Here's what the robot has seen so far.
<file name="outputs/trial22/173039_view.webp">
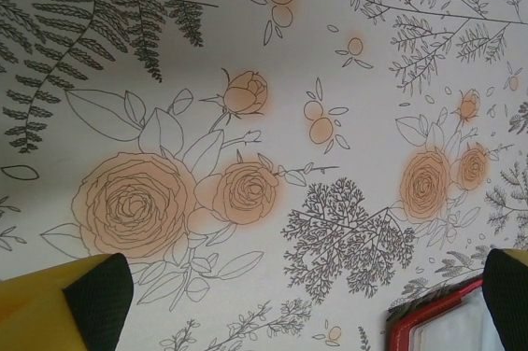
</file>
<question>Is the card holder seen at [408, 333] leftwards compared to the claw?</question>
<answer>no</answer>
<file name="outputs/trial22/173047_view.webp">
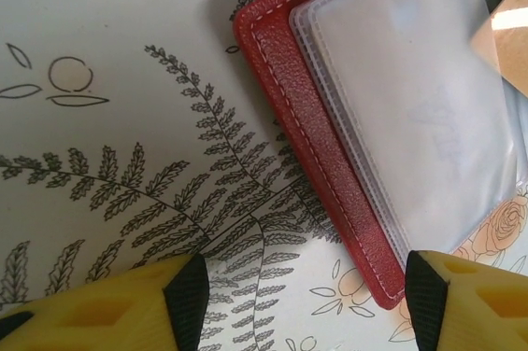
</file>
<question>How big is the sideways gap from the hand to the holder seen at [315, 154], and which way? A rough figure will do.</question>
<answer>right: 2 millimeters</answer>
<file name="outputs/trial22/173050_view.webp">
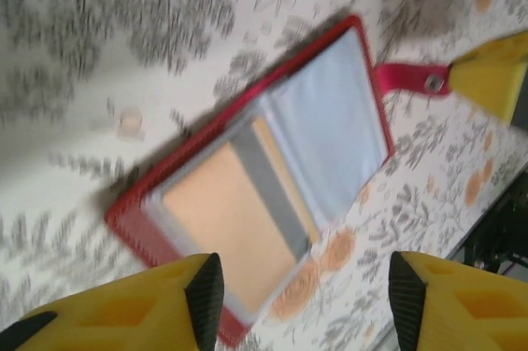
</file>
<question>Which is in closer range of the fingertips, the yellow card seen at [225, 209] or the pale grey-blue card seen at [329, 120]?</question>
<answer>the yellow card</answer>
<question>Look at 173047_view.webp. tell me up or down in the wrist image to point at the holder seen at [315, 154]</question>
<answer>up</answer>
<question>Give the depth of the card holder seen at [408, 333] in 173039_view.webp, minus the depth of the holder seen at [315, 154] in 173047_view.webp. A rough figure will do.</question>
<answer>102 millimeters</answer>
